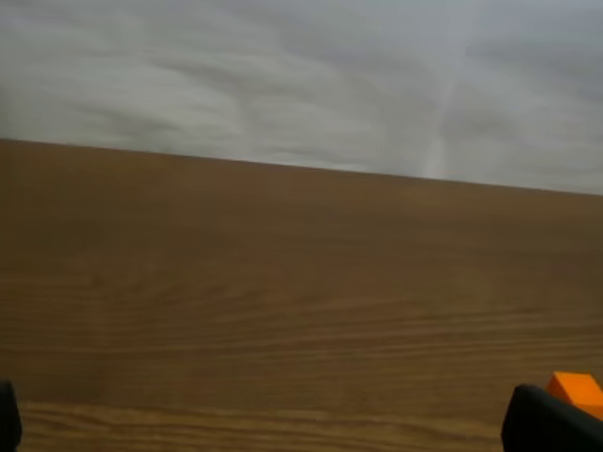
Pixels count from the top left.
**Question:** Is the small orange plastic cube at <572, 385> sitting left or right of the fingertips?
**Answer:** right

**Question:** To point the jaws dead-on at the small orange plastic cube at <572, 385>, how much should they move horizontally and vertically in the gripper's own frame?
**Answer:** right 19.8 cm / down 15.9 cm

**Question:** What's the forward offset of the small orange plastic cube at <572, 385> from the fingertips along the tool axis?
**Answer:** around 17.8 cm

